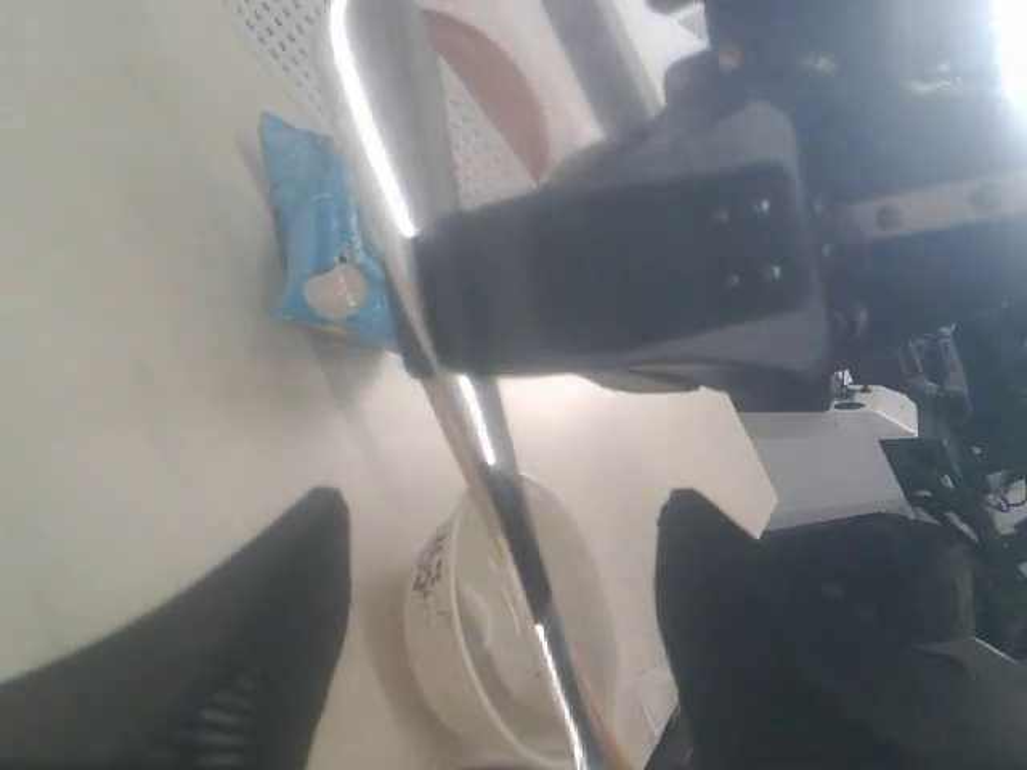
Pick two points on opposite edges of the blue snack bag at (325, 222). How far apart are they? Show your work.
Real span ~ 9.8 cm
Edge pixels: (317, 133), (335, 330)
Apparent span = sqrt((335 - 317)**2 + (330 - 133)**2) = 198 px
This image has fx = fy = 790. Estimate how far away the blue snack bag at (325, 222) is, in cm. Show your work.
Depth = focal length * real span / apparent span = 790 * 9.8 / 198 = 39.1 cm
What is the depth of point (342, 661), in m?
0.328
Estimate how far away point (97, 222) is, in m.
0.316
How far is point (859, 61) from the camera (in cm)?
14.1
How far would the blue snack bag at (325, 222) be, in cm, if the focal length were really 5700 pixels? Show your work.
Depth = focal length * real span / apparent span = 5700 * 9.8 / 198 = 282.1 cm
